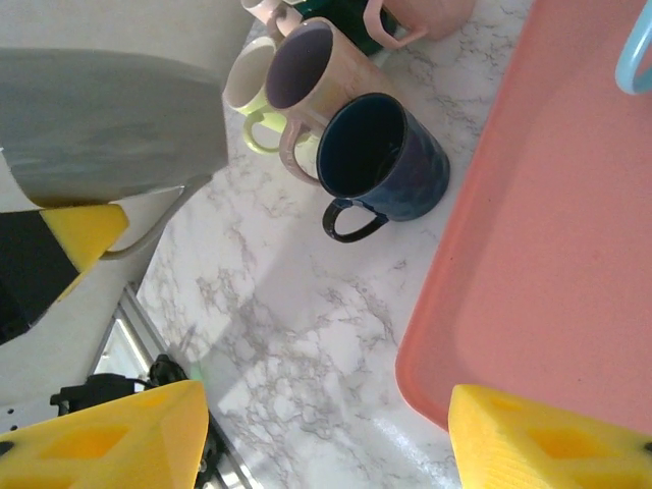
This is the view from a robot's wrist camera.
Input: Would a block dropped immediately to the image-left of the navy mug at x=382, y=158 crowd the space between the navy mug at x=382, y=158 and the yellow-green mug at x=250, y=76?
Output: yes
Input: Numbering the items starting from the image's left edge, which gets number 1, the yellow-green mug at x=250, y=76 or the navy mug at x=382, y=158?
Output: the yellow-green mug
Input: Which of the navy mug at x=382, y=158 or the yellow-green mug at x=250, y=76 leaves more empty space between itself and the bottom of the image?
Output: the yellow-green mug
